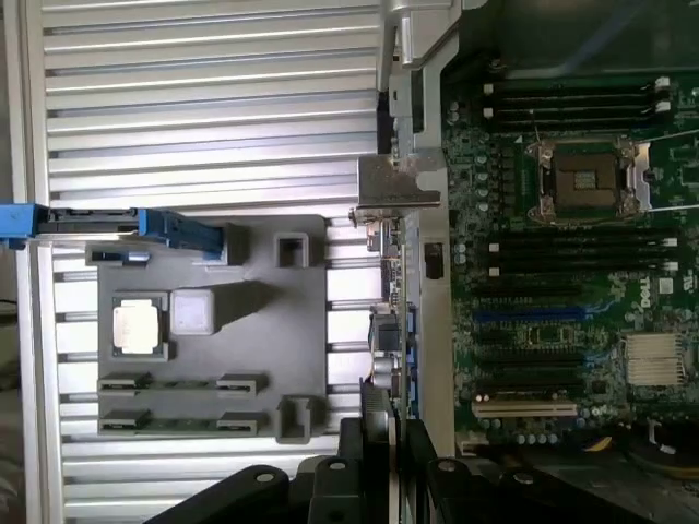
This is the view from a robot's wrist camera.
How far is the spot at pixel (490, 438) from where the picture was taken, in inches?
~14.8 in
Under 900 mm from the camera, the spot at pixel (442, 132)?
yes
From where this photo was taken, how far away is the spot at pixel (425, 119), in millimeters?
~248 mm
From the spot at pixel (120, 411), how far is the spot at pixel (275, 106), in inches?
~12.7 in
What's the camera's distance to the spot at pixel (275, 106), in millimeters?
~408 mm
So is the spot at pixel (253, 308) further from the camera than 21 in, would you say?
no
